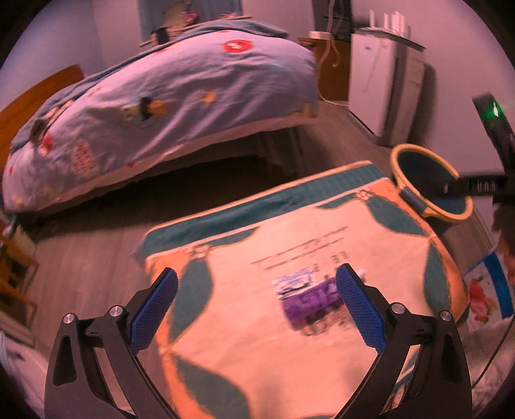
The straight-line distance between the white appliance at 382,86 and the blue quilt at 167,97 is 88.8 centimeters.
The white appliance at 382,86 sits 63.8 centimeters from the camera.
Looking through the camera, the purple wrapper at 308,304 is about 21.9 centimeters away.
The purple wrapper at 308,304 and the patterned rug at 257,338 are 8.2 centimeters apart.
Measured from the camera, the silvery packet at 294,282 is 26.2 centimeters away.
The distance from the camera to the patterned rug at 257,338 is 22.2 centimeters.
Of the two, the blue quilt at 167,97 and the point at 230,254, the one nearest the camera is the point at 230,254.
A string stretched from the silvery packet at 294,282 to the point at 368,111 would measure 100.7 centimeters.
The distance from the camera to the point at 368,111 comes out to 83.1 centimeters.
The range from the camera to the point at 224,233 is 33.0 centimeters.
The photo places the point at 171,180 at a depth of 80.9 centimeters.
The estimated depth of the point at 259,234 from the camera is 32.6 centimeters.
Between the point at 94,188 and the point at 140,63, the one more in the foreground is the point at 140,63.
